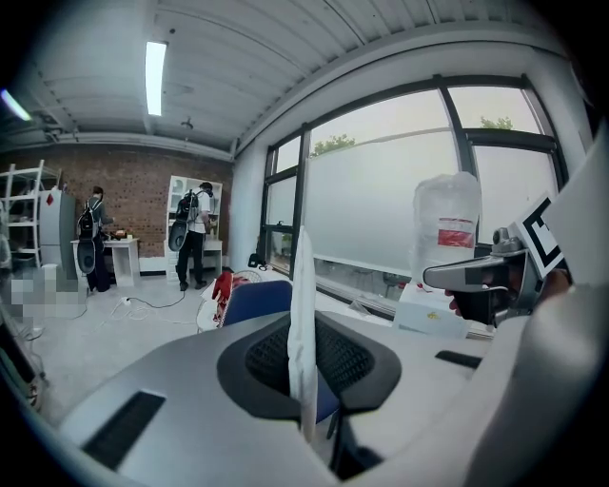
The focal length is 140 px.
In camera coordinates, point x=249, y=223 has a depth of 2.543 m.
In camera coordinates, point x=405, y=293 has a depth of 0.563 m.
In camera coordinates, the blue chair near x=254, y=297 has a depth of 0.613 m.
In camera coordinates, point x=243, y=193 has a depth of 2.726 m.
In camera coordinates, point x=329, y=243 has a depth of 1.697 m.
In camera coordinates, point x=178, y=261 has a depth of 2.004 m.
